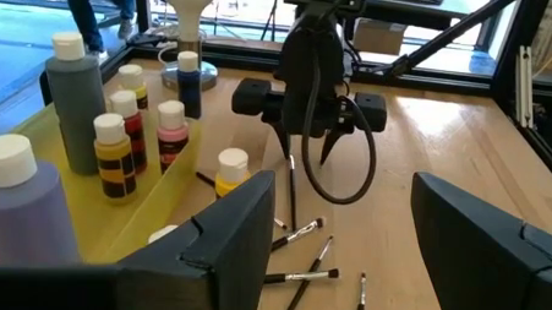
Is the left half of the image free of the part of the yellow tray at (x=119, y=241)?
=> No
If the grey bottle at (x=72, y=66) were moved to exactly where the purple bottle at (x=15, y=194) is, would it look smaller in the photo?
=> No
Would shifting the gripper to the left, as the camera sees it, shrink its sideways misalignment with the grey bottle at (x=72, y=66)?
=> Yes
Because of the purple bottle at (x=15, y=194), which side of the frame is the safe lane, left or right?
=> Right
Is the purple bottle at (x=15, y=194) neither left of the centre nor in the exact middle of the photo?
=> No
